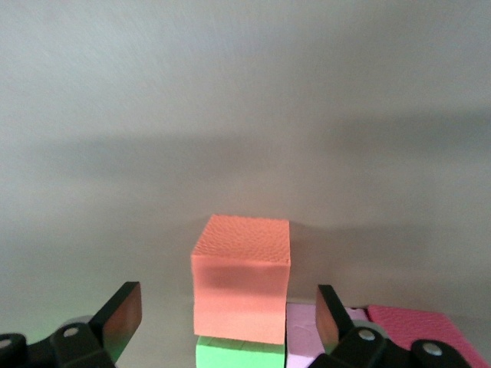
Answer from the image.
Based on the photo, the length of the orange foam cube at (x=241, y=277) is estimated at 81 millimetres.
The straight-line distance between the pale pink cube at (x=307, y=330) and the green cube at (x=239, y=354) is 54 millimetres.
From the look of it, the orange foam cube at (x=241, y=277) is 172 millimetres from the camera.
